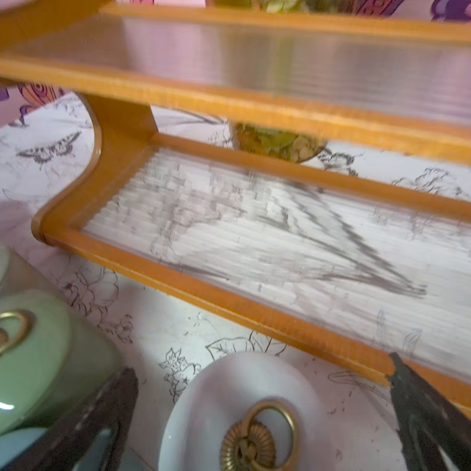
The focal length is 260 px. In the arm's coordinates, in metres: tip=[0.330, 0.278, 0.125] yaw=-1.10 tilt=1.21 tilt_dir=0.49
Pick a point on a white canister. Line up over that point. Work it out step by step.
White canister: pixel (201, 408)
Spot straight below the gripper: (265, 401)
Offset right in the picture ≈ -0.029 m
Offset up in the picture ≈ -0.002 m
Picture right, in the arm's axes = (cos(yaw), sin(yaw)) = (cos(-1.10), sin(-1.10)) = (0.454, -0.891)
Picture up, in the arm's axes = (-sin(yaw), cos(yaw)) = (0.891, 0.454)
Move = offset right * picture right + offset up * picture up = -0.029 * (0.454, -0.891) + (-0.002) * (0.891, 0.454) = (-0.015, 0.025) m
Target = tip + move = (0.330, 0.278) + (-0.015, 0.025) = (0.315, 0.303) m
Distance to move = sqrt((-0.015)^2 + 0.025^2) = 0.029 m
Already lined up (within 0.02 m)? 0.029 >= 0.02, so no
